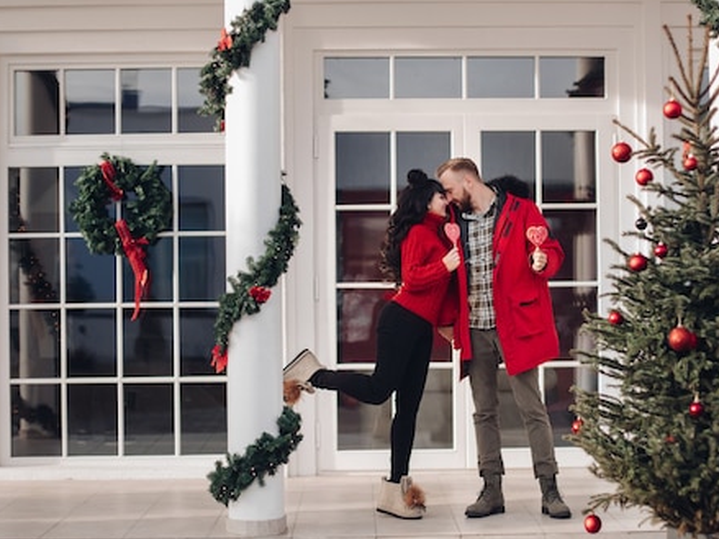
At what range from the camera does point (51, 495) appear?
623cm

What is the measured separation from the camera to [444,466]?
6721 mm

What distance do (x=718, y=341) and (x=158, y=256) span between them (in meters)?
3.92

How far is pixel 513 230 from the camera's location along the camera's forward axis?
5394 mm

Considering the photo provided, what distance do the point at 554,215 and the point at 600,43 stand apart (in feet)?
3.45

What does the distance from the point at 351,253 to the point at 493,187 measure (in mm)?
1419

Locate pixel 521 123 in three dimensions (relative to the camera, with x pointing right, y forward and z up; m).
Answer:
(0.96, 6.76, 0.86)

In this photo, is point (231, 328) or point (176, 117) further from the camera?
point (176, 117)

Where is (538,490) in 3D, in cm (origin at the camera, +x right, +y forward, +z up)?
(94, 601, -116)

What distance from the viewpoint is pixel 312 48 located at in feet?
22.0

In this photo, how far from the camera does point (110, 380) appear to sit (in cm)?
686

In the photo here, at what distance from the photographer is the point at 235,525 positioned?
523 cm

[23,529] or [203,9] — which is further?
[203,9]

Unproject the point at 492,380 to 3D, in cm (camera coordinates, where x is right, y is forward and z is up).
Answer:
(64, 550, -54)

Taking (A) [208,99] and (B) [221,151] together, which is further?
(B) [221,151]

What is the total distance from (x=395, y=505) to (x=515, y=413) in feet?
5.09

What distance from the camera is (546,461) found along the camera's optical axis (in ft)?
17.7

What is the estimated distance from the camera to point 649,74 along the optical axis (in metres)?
6.66

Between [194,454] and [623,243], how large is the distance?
2821mm

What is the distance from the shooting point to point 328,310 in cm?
673

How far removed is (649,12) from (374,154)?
1.82m
